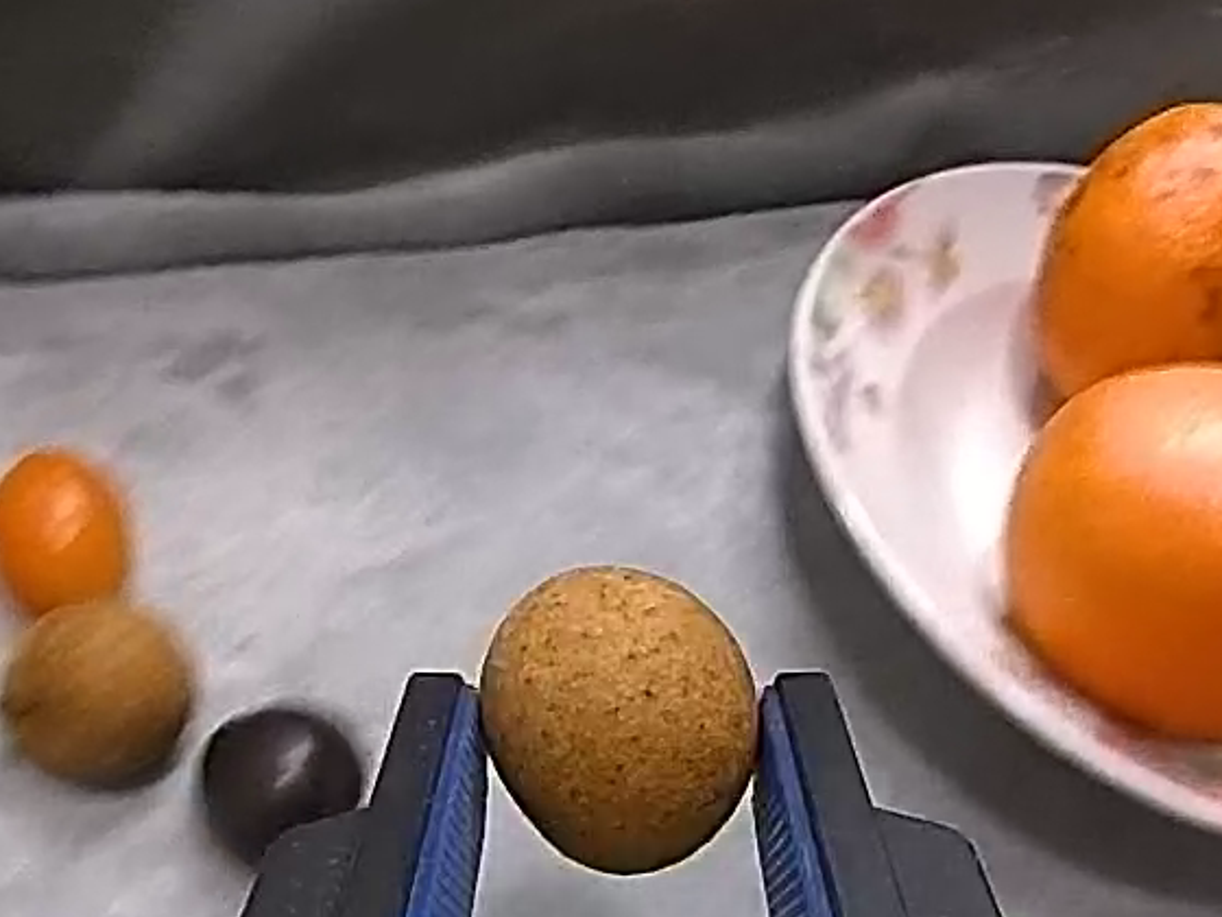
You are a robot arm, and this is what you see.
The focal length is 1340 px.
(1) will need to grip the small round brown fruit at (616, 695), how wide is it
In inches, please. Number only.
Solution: 0.9
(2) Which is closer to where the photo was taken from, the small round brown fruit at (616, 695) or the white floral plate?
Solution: small round brown fruit
